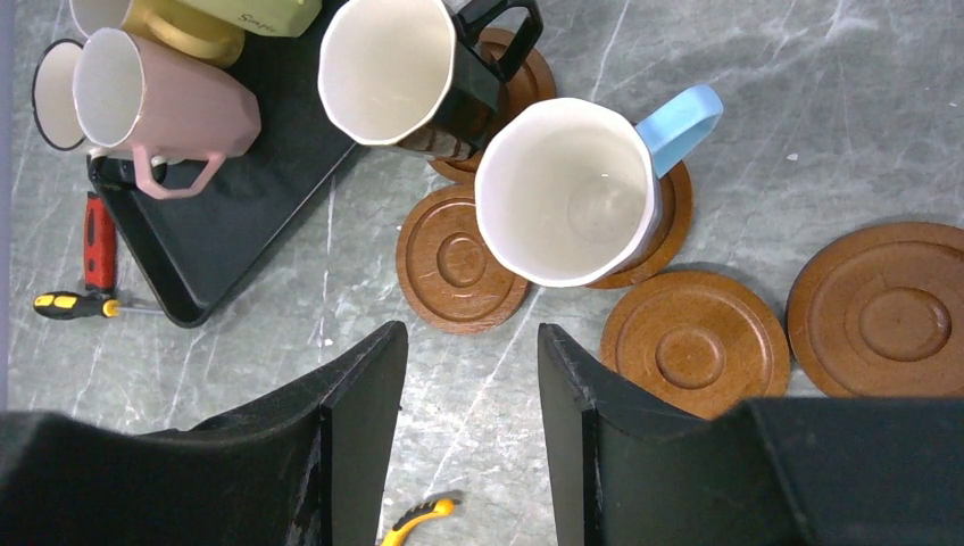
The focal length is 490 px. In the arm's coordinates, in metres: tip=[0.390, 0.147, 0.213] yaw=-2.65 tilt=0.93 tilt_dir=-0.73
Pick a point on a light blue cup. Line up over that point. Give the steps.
Light blue cup: at (573, 165)
Going straight down, the gripper lands at: (605, 294)
Gap right in the picture ≈ -0.007 m
Gap up in the picture ≈ 0.076 m
Picture right, in the arm's axes = (cos(yaw), sin(yaw)) = (cos(-2.65), sin(-2.65)) = (-0.882, -0.472)
Picture up, in the arm's axes = (-sin(yaw), cos(yaw)) = (0.472, -0.882)
Move = gap right × picture right + gap up × picture up = -0.007 × (-0.882, -0.472) + 0.076 × (0.472, -0.882) = (0.042, -0.064) m
New position = tip + move = (0.390, 0.147) + (0.042, -0.064) = (0.432, 0.083) m
Length of the move = √(0.042² + (-0.064)²) = 0.077 m
Lined up to begin with (within 0.02 m)? 0.077 ≥ 0.02, so no
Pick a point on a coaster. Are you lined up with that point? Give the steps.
Coaster: at (694, 338)
Going straight down, the gripper lands at: (605, 294)
Gap right in the picture ≈ 0.056 m
Gap up in the picture ≈ -0.025 m
Picture right, in the arm's axes = (cos(yaw), sin(yaw)) = (cos(-2.65), sin(-2.65)) = (-0.882, -0.472)
Picture up, in the arm's axes = (-sin(yaw), cos(yaw)) = (0.472, -0.882)
Move = gap right × picture right + gap up × picture up = 0.056 × (-0.882, -0.472) + (-0.025) × (0.472, -0.882) = (-0.061, -0.004) m
New position = tip + move = (0.390, 0.147) + (-0.061, -0.004) = (0.329, 0.143) m
Length of the move = √((-0.061)² + (-0.004)²) = 0.061 m
Lined up (within 0.02 m)? 0.061 ≥ 0.02, so no
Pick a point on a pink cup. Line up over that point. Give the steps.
Pink cup: at (161, 107)
Going straight down, the gripper lands at: (605, 294)
Gap right in the picture ≈ -0.291 m
Gap up in the picture ≈ 0.131 m
Picture right, in the arm's axes = (cos(yaw), sin(yaw)) = (cos(-2.65), sin(-2.65)) = (-0.882, -0.472)
Picture up, in the arm's axes = (-sin(yaw), cos(yaw)) = (0.472, -0.882)
Move = gap right × picture right + gap up × picture up = -0.291 × (-0.882, -0.472) + 0.131 × (0.472, -0.882) = (0.318, 0.022) m
New position = tip + move = (0.390, 0.147) + (0.318, 0.022) = (0.708, 0.169) m
Length of the move = √(0.318² + 0.022²) = 0.319 m
Lined up to begin with (within 0.02 m)? 0.319 ≥ 0.02, so no
